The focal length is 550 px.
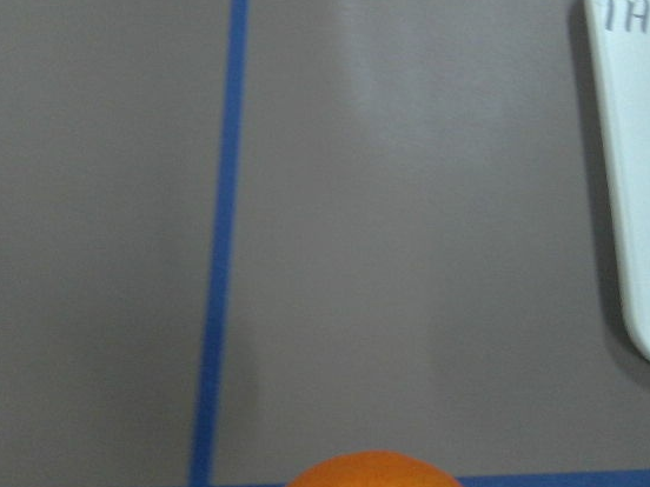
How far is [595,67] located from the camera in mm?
339

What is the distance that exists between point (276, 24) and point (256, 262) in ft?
0.470

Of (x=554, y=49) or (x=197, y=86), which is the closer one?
(x=197, y=86)

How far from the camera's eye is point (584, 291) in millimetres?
296

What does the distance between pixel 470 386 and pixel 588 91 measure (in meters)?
0.196

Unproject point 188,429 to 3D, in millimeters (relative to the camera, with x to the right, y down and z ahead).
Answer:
(-63, 86, 251)

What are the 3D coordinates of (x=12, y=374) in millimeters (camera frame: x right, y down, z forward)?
(-141, 59, 248)

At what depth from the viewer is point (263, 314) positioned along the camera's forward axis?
0.271 m

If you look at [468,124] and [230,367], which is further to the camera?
[468,124]

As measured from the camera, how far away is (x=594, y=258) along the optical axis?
30.2cm

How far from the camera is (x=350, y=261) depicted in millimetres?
286

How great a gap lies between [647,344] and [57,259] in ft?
0.997

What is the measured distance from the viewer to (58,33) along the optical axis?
299 mm

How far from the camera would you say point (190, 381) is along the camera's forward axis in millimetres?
258

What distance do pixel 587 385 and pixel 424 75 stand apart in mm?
194

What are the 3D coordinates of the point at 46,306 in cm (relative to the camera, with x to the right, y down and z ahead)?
(-13.1, 3.0, 25.8)

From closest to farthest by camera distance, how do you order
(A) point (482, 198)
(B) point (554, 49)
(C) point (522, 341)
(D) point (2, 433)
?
(D) point (2, 433) < (C) point (522, 341) < (A) point (482, 198) < (B) point (554, 49)

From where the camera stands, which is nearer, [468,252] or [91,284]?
[91,284]

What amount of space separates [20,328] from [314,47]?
0.702 feet

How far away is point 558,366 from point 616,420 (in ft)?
0.133

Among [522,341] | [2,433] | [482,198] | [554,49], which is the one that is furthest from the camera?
[554,49]

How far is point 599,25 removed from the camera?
0.351 meters

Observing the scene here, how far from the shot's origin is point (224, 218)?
282 mm
